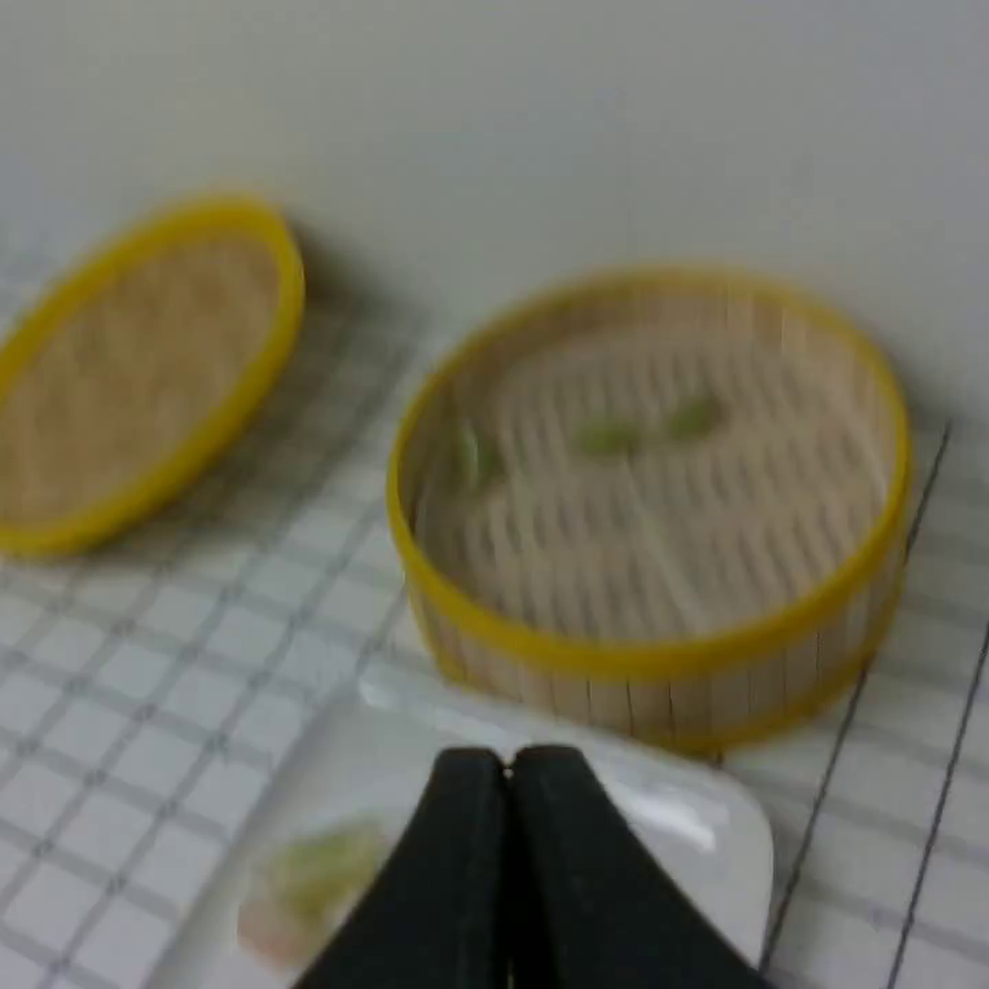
> Estimate the basket seen at (x=660, y=661)'s real width, not how big it looks in the image. In mm, please. Just the number.
263
